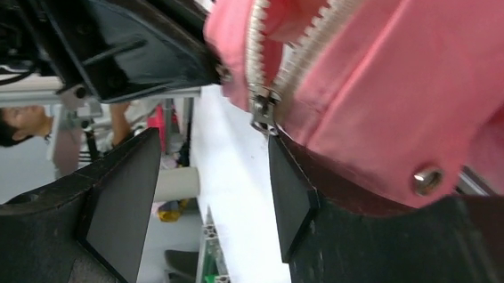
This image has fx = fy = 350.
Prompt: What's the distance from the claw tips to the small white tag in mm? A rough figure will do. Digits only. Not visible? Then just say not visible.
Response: not visible

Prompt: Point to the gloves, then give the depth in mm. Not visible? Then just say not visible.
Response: not visible

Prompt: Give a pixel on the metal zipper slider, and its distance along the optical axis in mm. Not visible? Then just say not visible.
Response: (263, 112), 125 millimetres

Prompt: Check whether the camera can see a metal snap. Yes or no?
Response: yes

